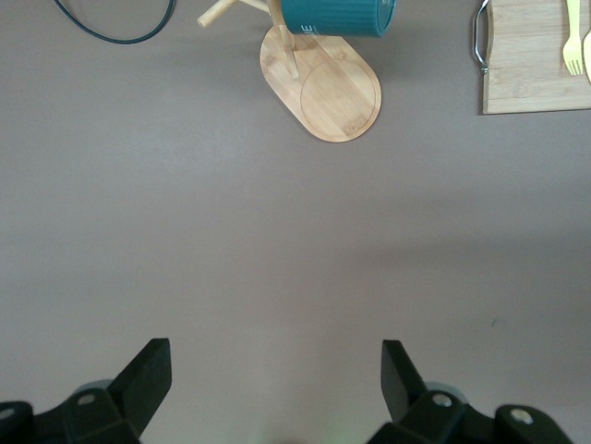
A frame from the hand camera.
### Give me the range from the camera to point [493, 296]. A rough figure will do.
63 cm.

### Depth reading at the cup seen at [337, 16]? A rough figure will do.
34 cm.

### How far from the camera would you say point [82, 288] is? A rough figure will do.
65 cm.

